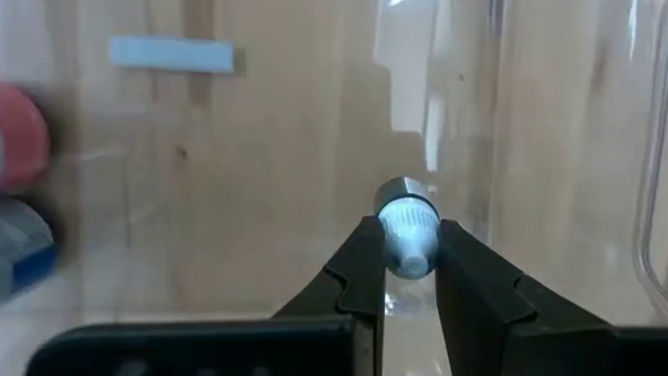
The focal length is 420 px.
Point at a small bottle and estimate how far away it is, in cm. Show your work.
Position in the image: (12, 245)
Endpoints: (13, 200), (13, 294)
Size in the image = 294 - 200 = 94 px
Physical size ~ 2.8 cm
Depth = focal length * physical size / size in the image = 420 * 2.8 / 94 = 12.5 cm
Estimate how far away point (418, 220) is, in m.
0.102
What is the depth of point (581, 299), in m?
0.169
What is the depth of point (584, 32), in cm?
15.0
